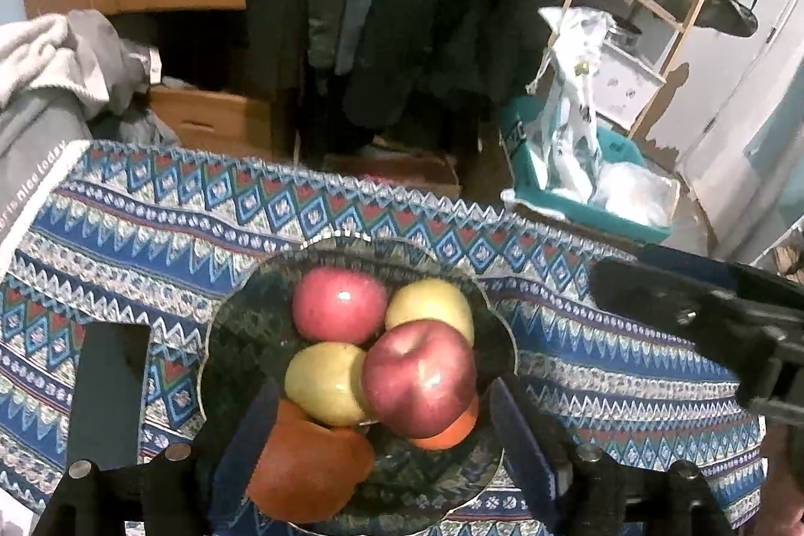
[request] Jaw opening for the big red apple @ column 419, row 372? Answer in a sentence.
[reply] The true width of the big red apple @ column 419, row 372 is 2.7 in.
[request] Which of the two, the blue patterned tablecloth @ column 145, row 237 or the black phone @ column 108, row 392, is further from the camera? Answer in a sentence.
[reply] From the camera's viewpoint, the farther of the blue patterned tablecloth @ column 145, row 237 and the black phone @ column 108, row 392 is the blue patterned tablecloth.
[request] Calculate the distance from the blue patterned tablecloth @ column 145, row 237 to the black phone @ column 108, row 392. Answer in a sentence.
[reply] The direct distance between the blue patterned tablecloth @ column 145, row 237 and the black phone @ column 108, row 392 works out to 6.2 in.
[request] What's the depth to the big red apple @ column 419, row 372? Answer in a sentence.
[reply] As far as I can tell, the big red apple @ column 419, row 372 is 7.7 in from the camera.
